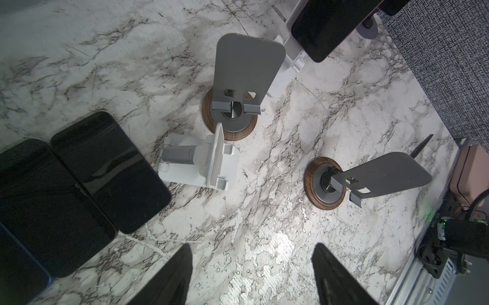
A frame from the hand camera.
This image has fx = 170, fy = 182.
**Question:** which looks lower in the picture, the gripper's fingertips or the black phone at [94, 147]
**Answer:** The gripper's fingertips.

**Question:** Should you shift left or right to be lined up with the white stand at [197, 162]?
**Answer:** Left.

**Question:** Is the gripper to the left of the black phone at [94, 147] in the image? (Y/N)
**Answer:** N.

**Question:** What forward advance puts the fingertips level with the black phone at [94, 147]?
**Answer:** 5.6 inches.

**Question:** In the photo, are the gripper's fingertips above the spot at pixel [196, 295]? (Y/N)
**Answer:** Y.

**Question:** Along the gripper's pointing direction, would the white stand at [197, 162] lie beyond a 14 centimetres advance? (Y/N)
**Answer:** N.

